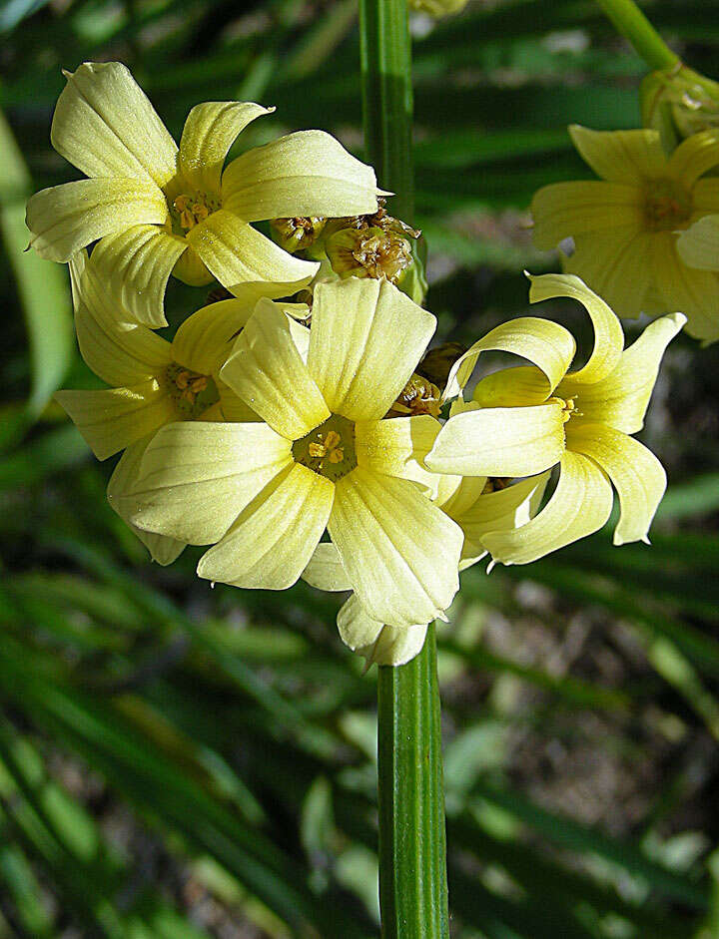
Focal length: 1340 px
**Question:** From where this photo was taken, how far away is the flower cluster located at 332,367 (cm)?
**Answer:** Looks like 9.4 centimetres.

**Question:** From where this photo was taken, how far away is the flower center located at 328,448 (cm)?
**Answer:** Looks like 10.3 centimetres.

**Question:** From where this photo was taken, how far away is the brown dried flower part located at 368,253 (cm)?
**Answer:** Looks like 10.2 centimetres.

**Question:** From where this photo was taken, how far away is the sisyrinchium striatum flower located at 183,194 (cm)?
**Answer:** Looks like 10.5 centimetres.

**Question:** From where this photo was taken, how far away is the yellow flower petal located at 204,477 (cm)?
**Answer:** Looks like 9.3 centimetres.

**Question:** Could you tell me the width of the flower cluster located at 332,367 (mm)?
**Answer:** 51 millimetres wide.

